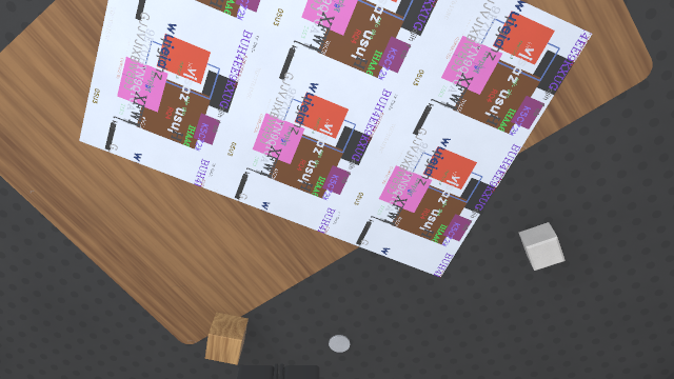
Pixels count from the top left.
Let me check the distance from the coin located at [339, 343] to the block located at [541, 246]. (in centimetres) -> 19.1
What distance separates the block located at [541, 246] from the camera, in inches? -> 15.5
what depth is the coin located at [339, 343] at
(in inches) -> 18.6
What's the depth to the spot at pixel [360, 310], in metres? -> 0.457
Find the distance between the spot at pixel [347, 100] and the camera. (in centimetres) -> 37.5
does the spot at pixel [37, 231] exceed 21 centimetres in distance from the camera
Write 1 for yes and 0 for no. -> 1
